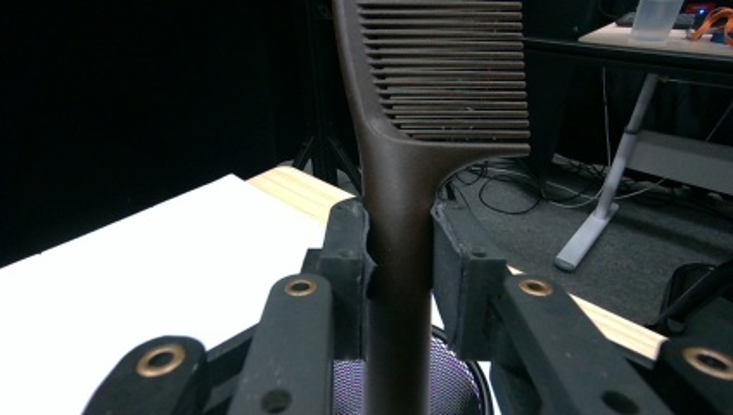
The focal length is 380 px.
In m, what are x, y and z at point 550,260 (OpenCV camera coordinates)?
(0.664, 0.193, 1.347)

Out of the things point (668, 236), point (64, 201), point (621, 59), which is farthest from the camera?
point (668, 236)

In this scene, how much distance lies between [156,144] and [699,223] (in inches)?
77.21

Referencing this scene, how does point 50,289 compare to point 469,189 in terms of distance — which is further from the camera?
point 469,189

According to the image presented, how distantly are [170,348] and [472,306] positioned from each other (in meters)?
0.056

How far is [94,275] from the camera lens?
393 mm

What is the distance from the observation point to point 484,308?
77mm

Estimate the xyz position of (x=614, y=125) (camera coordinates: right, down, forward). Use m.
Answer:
(1.011, -0.331, 1.517)

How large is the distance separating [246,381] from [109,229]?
50.5 cm

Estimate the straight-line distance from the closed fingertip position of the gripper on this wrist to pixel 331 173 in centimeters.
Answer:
148.4

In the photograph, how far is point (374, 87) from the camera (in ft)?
0.332

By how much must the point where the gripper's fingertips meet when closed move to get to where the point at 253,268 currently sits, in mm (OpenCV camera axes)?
(-127, 59, 282)

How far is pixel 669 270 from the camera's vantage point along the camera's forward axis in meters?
1.260

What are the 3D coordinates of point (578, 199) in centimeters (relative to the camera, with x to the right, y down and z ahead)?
(92.9, -3.1, 163.7)

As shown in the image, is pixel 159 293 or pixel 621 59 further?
pixel 621 59

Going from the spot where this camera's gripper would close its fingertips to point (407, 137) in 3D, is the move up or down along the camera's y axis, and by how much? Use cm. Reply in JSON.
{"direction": "up", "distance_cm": 2.5}

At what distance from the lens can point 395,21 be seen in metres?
0.097

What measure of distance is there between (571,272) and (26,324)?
1.378 meters

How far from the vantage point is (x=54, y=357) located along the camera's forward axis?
312 millimetres

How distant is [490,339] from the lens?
0.252 feet

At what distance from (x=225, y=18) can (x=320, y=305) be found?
1263 millimetres

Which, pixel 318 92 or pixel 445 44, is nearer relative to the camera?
pixel 445 44

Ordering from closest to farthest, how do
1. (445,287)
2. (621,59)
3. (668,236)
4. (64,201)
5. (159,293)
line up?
(445,287), (159,293), (621,59), (64,201), (668,236)

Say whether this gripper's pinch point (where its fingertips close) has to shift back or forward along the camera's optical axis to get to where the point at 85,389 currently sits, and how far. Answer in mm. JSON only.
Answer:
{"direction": "forward", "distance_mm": 175}

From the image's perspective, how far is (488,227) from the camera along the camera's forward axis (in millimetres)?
1524

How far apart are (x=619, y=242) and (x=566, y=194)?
0.351m

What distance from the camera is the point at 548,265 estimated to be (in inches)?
52.17
